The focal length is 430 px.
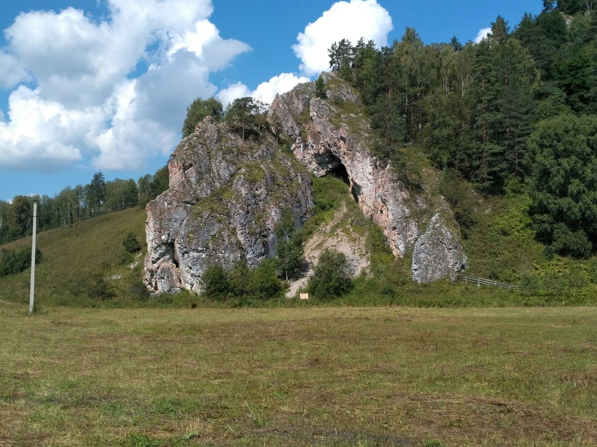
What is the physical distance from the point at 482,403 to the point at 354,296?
32666 millimetres

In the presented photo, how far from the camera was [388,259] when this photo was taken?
48.7 metres

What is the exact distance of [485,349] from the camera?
17.5 metres

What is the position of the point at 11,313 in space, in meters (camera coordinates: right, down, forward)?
(-22.98, 7.23, 34.75)

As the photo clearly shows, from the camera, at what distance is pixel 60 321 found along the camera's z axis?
29.6 meters

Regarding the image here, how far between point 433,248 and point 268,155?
27079 millimetres

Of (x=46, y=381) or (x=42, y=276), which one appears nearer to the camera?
(x=46, y=381)

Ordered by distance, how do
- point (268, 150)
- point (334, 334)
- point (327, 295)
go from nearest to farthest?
point (334, 334)
point (327, 295)
point (268, 150)

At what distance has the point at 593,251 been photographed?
42.1 m

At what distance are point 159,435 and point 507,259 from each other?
4173 centimetres

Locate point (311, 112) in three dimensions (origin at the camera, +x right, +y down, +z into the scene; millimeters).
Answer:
(1847, -15951, 62500)

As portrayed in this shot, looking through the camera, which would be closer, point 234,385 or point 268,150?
point 234,385

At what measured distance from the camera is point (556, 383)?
474 inches

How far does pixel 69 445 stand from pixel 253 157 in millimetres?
52352

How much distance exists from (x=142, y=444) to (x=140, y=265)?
52.3 metres

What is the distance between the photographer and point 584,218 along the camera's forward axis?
41.8m

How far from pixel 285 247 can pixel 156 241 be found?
48.5ft

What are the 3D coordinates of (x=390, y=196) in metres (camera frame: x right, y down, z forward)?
(10.72, -3.14, 50.75)

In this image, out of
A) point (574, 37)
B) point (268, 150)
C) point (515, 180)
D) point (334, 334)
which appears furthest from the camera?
point (574, 37)

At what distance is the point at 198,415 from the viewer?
9.45m

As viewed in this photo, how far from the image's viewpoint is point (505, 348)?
17.6 metres

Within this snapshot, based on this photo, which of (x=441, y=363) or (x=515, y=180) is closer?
(x=441, y=363)

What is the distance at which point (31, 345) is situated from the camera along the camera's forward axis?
1934 cm
